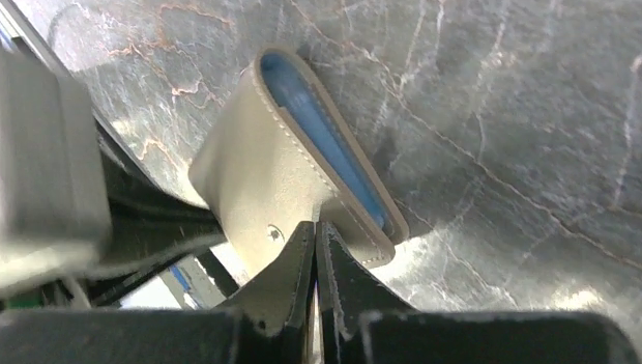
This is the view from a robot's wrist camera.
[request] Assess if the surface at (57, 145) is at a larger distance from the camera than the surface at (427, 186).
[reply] nope
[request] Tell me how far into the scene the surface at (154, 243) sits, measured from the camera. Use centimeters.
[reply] 17.8 cm
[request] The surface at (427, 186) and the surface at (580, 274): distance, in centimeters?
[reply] 4.3 cm
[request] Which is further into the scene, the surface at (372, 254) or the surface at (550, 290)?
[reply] the surface at (372, 254)
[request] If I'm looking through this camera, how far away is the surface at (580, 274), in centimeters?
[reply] 10.2 cm
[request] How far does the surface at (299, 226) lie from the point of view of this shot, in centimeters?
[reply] 13.6 cm
